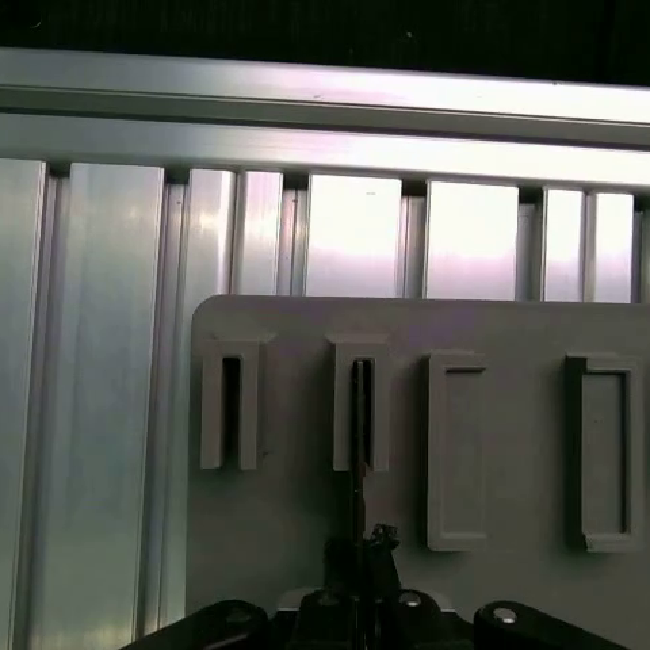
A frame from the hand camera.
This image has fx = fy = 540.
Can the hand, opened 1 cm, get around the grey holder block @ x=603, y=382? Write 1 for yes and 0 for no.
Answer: 0
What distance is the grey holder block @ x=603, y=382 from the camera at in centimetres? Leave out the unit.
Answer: 16.4
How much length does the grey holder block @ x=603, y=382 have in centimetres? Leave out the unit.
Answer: 5.9
